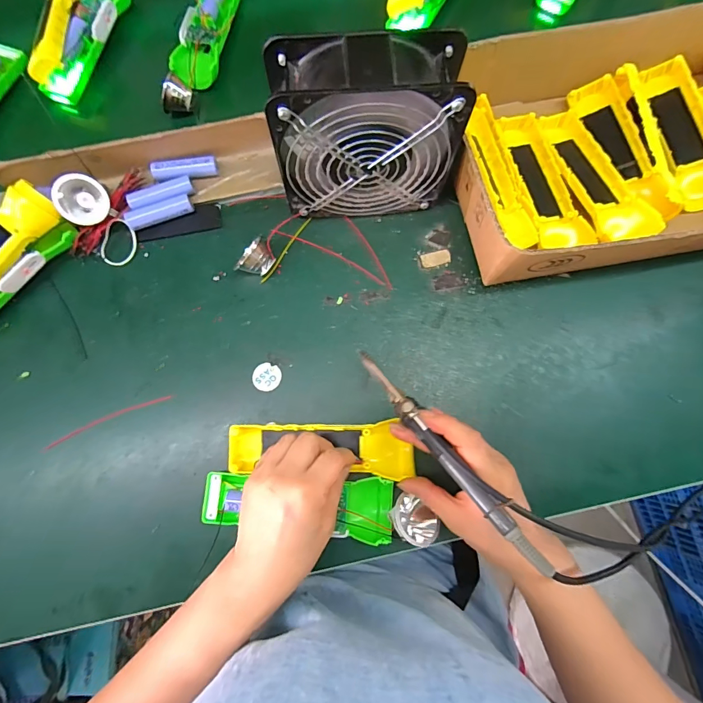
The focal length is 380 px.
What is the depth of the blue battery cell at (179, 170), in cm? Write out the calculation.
Edge pixels: (150, 172), (217, 165)
Actual size ≈ 7.1 cm
Size in the image = sqrt((217 - 150)^2 + (172 - 165)^2) = 67 px
Depth = focal length * actual size / size in the image = 380 * 7.1 / 67 = 40.3 cm
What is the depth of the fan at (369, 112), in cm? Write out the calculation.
Edge pixels: (265, 105), (473, 104)
Actual size ≈ 18.1 cm
Size in the image = sqrt((473 - 265)^2 + (105 - 104)^2) = 208 px
Depth = focal length * actual size / size in the image = 380 * 18.1 / 208 = 33.1 cm
